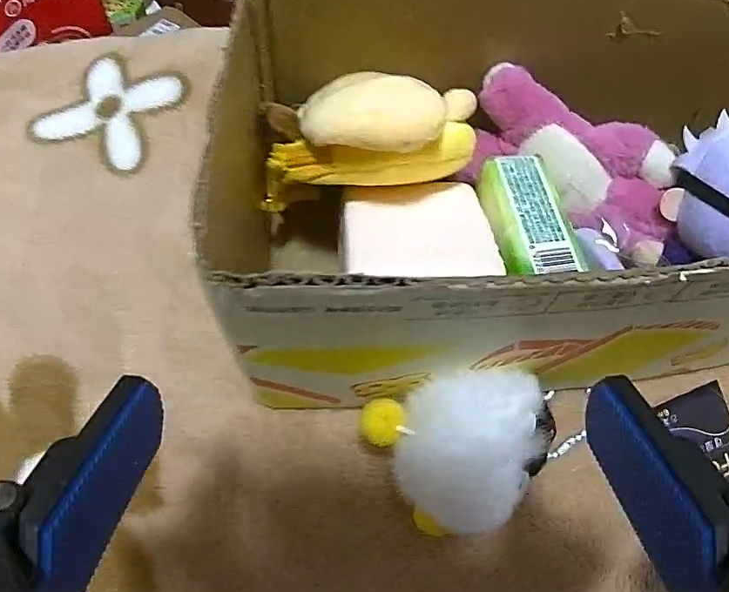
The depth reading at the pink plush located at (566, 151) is 0.208 metres.
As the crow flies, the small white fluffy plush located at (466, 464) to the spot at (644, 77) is 0.207 metres.
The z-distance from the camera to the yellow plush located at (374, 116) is 0.156 metres.
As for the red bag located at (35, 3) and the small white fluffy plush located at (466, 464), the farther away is the red bag.
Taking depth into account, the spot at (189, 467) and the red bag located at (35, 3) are 0.785 metres apart.
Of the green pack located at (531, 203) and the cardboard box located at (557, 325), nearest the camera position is the cardboard box.
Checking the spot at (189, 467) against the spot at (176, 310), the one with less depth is the spot at (189, 467).
